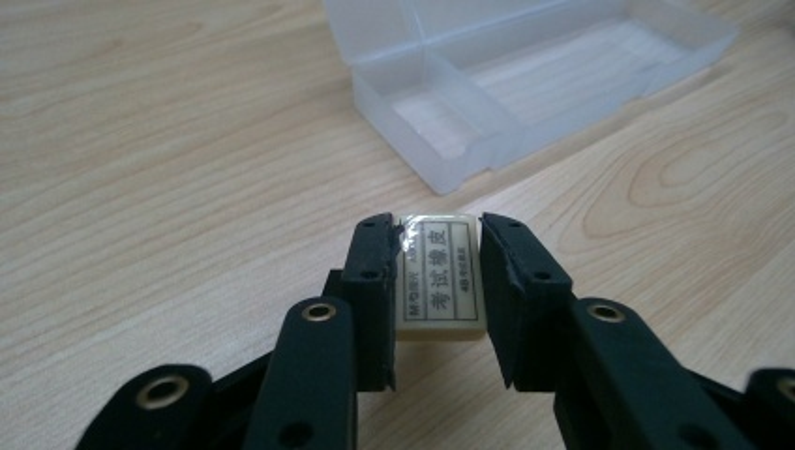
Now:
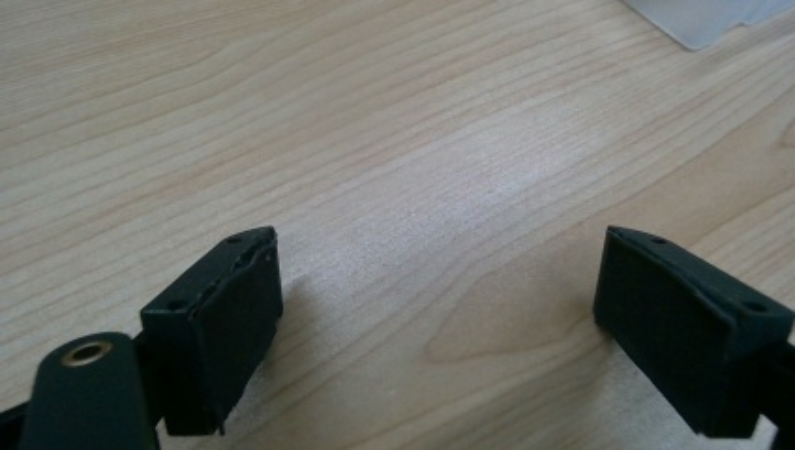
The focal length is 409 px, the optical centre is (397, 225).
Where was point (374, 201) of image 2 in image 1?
[84, 373]
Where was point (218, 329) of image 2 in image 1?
on the gripper
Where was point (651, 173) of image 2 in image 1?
hidden
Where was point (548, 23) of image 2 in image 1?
[318, 169]
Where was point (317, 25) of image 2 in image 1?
[94, 175]
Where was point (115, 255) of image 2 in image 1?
out of view
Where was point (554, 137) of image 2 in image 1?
[289, 290]
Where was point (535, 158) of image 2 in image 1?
[265, 314]
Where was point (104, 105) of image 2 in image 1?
out of view
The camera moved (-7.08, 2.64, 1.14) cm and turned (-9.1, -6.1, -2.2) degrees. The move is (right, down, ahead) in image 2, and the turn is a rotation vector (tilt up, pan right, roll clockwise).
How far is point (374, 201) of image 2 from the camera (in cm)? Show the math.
In image 1: (84, 373)
Lens distortion: small
With the camera's turn undone = (84, 373) rotated by (9.1, 6.1, 2.2) degrees = (155, 286)
Disparity in x = 155 - 374 = -219 px
Pixels from centre = 155 - 397 = -242 px
Depth = (focal length · move right - pixels from centre · move ahead) / disparity = (409 · (-7.08) - (-242) · 1.14) / (-219) = (-2895.72 - (-275.88)) / (-219) = -2619.84 / (-219) = 12.0 cm
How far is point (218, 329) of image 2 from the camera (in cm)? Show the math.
In image 1: it moves with the camera, so can't triangulate
Depth by eye ≈ 6.5 cm
